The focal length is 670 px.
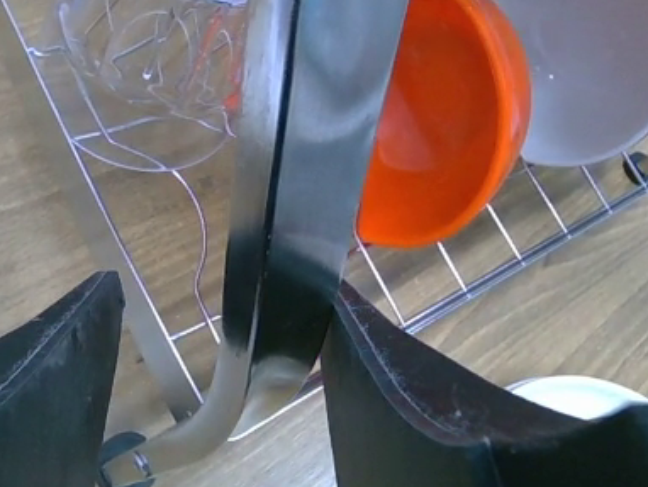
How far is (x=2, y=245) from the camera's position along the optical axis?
255 millimetres

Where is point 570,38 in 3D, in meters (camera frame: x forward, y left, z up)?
(0.316, -0.113, 0.095)

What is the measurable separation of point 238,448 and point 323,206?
0.20 m

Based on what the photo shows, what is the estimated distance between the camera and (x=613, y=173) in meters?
0.45

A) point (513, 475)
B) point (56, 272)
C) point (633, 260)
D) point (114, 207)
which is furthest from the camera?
point (633, 260)

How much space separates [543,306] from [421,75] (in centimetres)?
17.8

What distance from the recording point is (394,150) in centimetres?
27.8

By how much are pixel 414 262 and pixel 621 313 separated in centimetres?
14.0

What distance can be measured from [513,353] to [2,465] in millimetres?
314

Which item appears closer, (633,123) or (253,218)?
(253,218)

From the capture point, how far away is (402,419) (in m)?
0.07

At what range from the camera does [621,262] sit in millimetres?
424

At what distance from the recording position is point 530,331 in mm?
368

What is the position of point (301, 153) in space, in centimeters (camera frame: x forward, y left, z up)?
(8.7, 0.3, 1.2)

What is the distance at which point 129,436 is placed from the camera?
0.25m

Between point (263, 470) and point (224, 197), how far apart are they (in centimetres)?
12.2

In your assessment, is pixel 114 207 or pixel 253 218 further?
pixel 114 207

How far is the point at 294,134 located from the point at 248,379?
49 mm

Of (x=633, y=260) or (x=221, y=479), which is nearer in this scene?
(x=221, y=479)

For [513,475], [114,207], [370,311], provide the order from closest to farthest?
[513,475] → [370,311] → [114,207]

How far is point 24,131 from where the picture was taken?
27.6cm

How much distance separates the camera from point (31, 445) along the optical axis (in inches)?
3.35

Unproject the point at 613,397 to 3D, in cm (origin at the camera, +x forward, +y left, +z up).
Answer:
(34.4, -13.9, -7.4)
